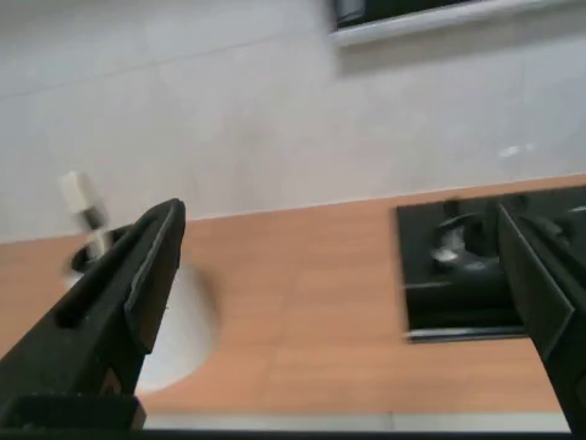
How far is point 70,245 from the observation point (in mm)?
1105

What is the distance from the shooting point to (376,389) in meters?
0.488

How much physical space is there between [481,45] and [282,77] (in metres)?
0.407

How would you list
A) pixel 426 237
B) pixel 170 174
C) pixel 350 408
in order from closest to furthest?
pixel 350 408
pixel 426 237
pixel 170 174

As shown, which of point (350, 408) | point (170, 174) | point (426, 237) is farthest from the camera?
point (170, 174)

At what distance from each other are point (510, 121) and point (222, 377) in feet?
2.502

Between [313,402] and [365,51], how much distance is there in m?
0.662

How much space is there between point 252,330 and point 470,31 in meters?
0.691

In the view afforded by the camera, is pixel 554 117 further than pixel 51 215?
No

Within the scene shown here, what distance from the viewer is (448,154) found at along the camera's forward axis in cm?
89.0

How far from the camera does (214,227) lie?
3.262ft

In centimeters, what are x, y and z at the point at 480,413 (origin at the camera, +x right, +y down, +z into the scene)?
(21.3, 22.0, 44.1)

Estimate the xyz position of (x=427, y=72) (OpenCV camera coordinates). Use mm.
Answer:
(279, -304, 806)

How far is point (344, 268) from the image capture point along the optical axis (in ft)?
2.364

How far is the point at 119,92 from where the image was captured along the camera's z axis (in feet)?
3.094

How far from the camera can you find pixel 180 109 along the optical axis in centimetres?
93.8

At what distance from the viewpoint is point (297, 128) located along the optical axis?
0.915m

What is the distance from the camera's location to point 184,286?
54.6cm

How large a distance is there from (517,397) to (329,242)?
0.444 m

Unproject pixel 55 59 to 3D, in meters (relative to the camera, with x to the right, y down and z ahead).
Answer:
(-0.547, -0.371, 0.929)

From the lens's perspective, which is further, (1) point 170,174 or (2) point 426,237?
(1) point 170,174

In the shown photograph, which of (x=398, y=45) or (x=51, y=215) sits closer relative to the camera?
(x=398, y=45)

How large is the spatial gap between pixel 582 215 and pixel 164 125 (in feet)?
2.976
